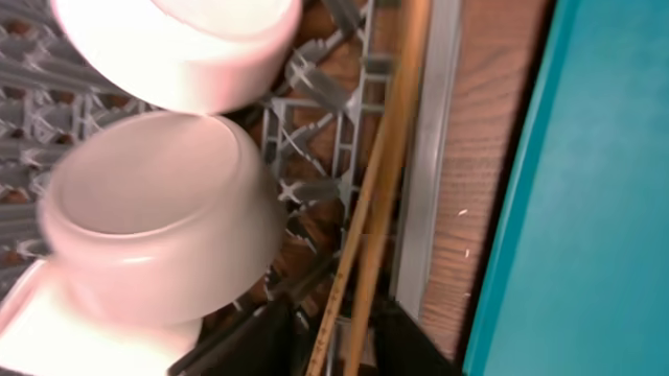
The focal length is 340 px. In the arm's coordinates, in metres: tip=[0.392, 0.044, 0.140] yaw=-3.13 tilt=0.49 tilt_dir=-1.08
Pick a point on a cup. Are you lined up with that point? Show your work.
Cup: at (161, 212)
Spot straight below the gripper: (383, 234)
Gap right in the picture ≈ -0.080 m
Gap up in the picture ≈ 0.022 m
Picture right, in the arm's axes = (cos(yaw), sin(yaw)) = (cos(-3.13), sin(-3.13)) = (-1.000, -0.012)
Picture up, in the arm's axes = (-sin(yaw), cos(yaw)) = (0.012, -1.000)
Move = gap right × picture right + gap up × picture up = -0.080 × (-1.000, -0.012) + 0.022 × (0.012, -1.000) = (0.080, -0.021) m
Target = tip + move = (0.392, 0.044) + (0.080, -0.021) = (0.472, 0.023) m
Distance to move = √(0.080² + (-0.021)²) = 0.083 m
Lined up (within 0.02 m)? 0.083 ≥ 0.02, so no
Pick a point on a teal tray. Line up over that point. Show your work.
Teal tray: at (572, 319)
Spot straight below the gripper: (383, 234)
Gap right in the picture ≈ 0.116 m
Gap up in the picture ≈ -0.047 m
Picture right, in the arm's axes = (cos(yaw), sin(yaw)) = (cos(-3.13), sin(-3.13)) = (-1.000, -0.012)
Picture up, in the arm's axes = (-sin(yaw), cos(yaw)) = (0.012, -1.000)
Move = gap right × picture right + gap up × picture up = 0.116 × (-1.000, -0.012) + (-0.047) × (0.012, -1.000) = (-0.117, 0.046) m
Target = tip + move = (0.392, 0.044) + (-0.117, 0.046) = (0.275, 0.090) m
Distance to move = √((-0.117)² + 0.046²) = 0.126 m
Already lined up (within 0.02 m)? 0.126 ≥ 0.02, so no
